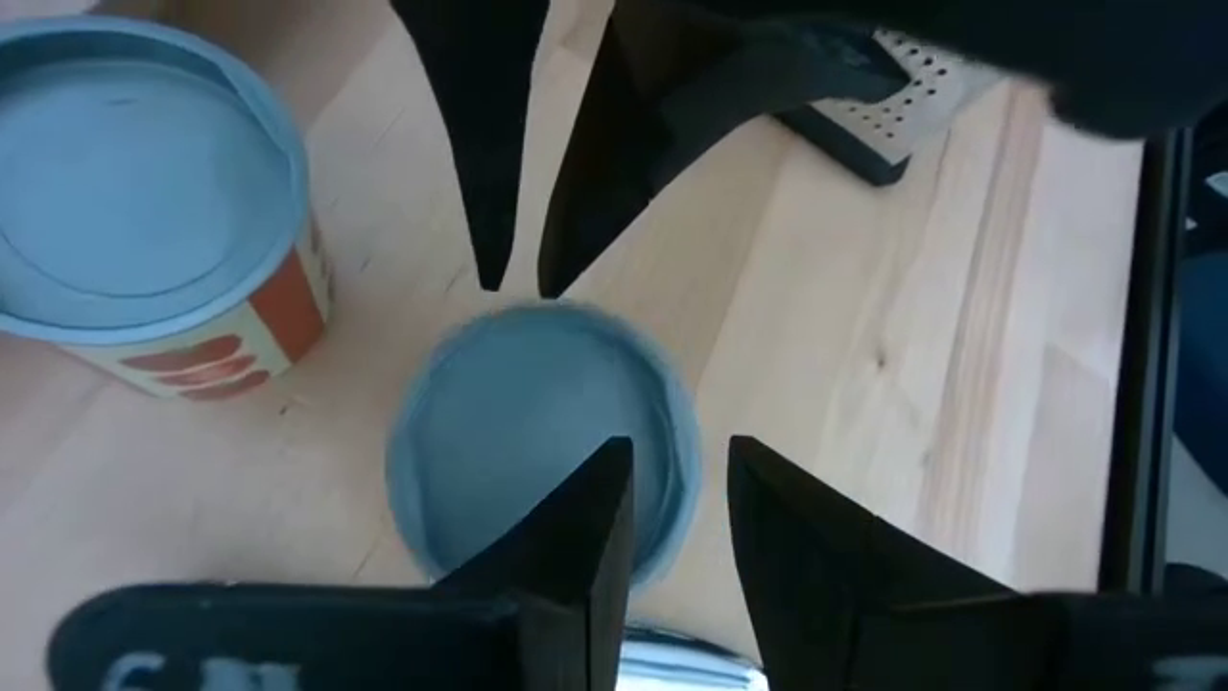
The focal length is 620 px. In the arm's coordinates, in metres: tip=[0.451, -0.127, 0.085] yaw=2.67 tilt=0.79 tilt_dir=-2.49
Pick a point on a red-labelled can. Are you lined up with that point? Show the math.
Red-labelled can: at (142, 202)
Spot straight below the gripper: (546, 506)
Error right in the image ~ -0.097 m
Error up in the image ~ 0.050 m
Image right, in the arm's axes = (cos(yaw), sin(yaw)) = (cos(2.67), sin(2.67)) = (-0.891, 0.454)
Image up, in the arm's axes = (-sin(yaw), cos(yaw)) = (-0.454, -0.891)
Move = error right * image right + error up * image up = -0.097 * (-0.891, 0.454) + 0.050 * (-0.454, -0.891) = (0.064, -0.089) m
New position = tip + move = (0.451, -0.127) + (0.064, -0.089) = (0.515, -0.216) m
Distance to move = sqrt(0.064**2 + (-0.089)**2) = 0.110 m
Lined up (within 0.02 m)? 0.110 >= 0.02, so no
